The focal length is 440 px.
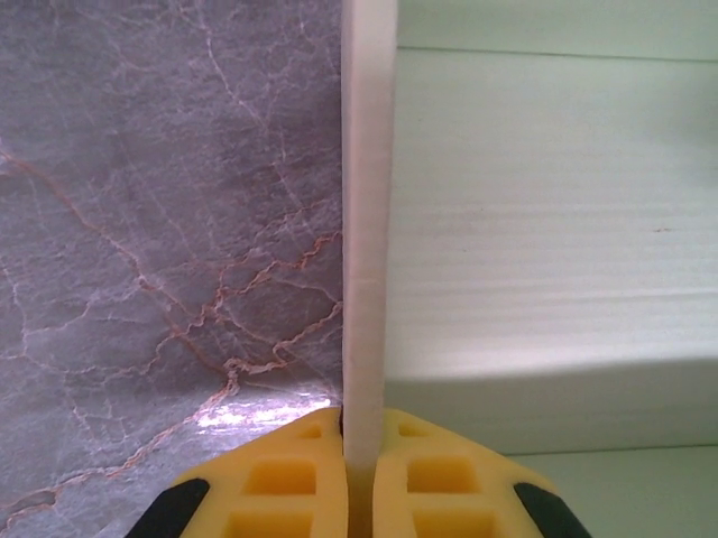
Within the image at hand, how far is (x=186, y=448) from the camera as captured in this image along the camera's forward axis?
0.361 feet

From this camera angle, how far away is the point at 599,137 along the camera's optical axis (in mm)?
102

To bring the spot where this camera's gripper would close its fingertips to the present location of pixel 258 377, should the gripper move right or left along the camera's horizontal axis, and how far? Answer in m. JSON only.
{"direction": "left", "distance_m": 0.024}

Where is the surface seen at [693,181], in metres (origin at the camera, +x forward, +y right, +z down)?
(0.107, 0.083, -0.022)

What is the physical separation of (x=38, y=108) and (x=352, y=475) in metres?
0.093

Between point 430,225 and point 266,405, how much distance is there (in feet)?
0.196

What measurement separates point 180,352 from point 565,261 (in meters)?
0.095

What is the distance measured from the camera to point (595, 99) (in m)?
0.100

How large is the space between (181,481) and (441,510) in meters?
0.037

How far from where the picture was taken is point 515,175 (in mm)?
101

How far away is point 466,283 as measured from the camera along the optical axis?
10.5 cm

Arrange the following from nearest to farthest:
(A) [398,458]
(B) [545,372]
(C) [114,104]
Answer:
1. (A) [398,458]
2. (C) [114,104]
3. (B) [545,372]

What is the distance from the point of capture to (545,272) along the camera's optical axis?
106 millimetres

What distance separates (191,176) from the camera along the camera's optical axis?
96mm

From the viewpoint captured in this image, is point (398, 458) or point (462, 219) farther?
point (462, 219)

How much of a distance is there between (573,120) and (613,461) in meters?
0.089

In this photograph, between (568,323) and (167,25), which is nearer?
(167,25)

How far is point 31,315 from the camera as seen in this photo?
0.320ft

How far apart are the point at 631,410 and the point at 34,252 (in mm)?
150

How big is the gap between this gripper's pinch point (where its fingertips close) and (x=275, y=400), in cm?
2.7

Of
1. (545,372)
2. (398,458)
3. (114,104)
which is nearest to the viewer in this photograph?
(398,458)

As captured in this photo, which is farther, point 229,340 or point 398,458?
point 229,340

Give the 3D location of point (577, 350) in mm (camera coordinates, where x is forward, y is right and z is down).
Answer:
(111, 56, 20)

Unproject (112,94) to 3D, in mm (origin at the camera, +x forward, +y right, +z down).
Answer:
(90, -49, -36)

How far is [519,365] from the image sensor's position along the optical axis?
0.110 metres

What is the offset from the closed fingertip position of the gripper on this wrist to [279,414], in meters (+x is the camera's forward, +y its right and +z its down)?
(0.018, -0.020, 0.002)

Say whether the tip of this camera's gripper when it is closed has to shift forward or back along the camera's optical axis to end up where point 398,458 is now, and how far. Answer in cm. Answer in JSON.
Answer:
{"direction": "back", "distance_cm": 2.4}
